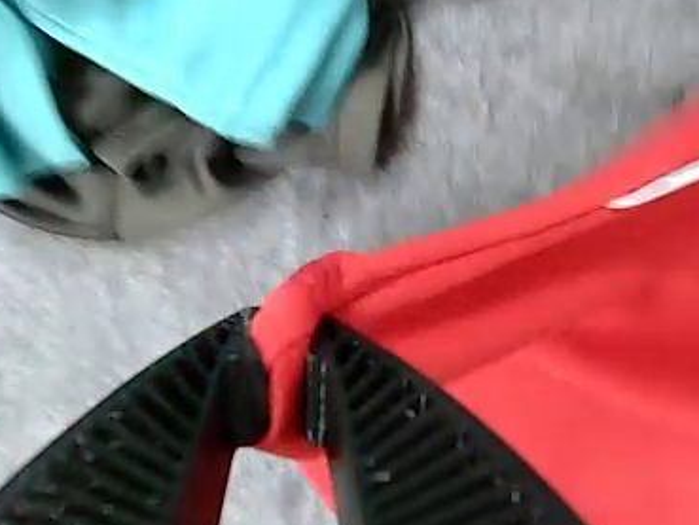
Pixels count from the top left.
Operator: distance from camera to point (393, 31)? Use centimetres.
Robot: 25.8 cm
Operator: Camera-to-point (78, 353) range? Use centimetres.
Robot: 29.7 cm
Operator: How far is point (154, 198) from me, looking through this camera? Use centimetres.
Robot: 27.5 cm
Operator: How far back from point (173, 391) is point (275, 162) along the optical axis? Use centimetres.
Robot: 15.5 cm
